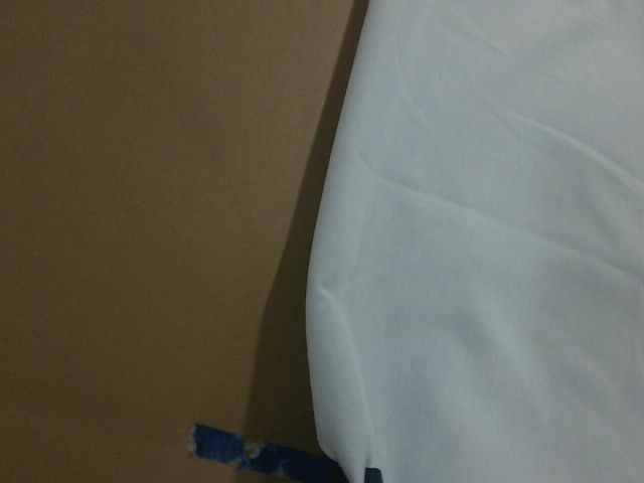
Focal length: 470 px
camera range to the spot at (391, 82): 0.198 m.
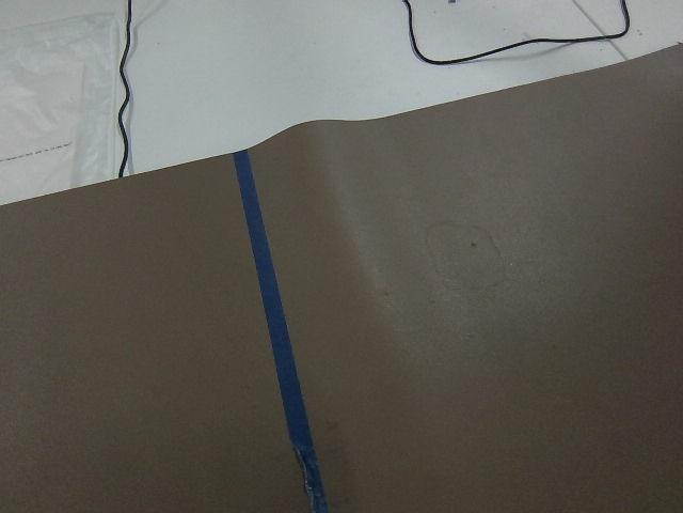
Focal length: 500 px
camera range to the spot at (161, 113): 0.517 m.
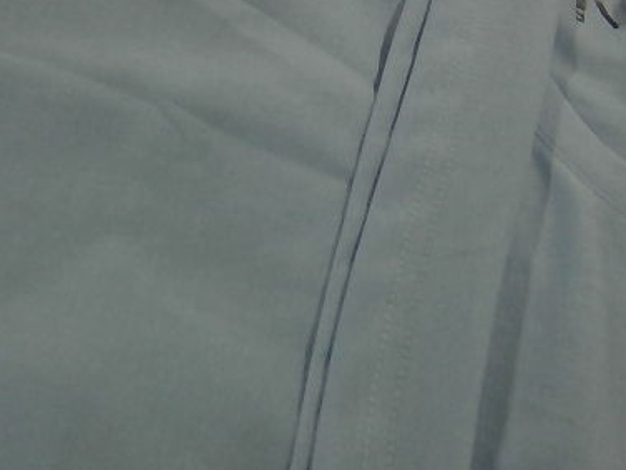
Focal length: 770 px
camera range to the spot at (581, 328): 0.227 m.
